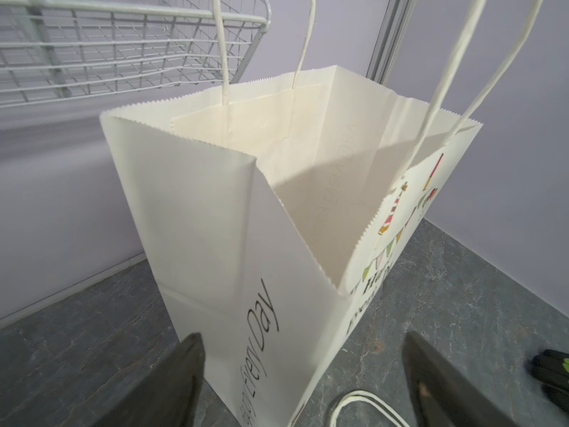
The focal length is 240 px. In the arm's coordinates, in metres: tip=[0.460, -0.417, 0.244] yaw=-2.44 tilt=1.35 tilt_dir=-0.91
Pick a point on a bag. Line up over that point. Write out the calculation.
Bag: at (213, 241)
Going straight down, the gripper lands at: (299, 346)
Offset right in the image ≈ -0.045 m
Offset up in the image ≈ 0.044 m
Image right, in the arm's axes = (cos(yaw), sin(yaw)) = (cos(-2.44), sin(-2.44)) = (-0.764, -0.645)
Image up, in the arm's axes = (-sin(yaw), cos(yaw)) = (0.645, -0.764)
Move = offset right · image right + offset up · image up = -0.045 · (-0.764, -0.645) + 0.044 · (0.645, -0.764) = (0.063, -0.005) m
Target = tip + move = (0.460, -0.417) + (0.063, -0.005) = (0.523, -0.422) m
Distance to move = √(0.063² + (-0.005)²) = 0.063 m
Lined up before moving (within 0.02 m)? 0.063 ≥ 0.02, so no
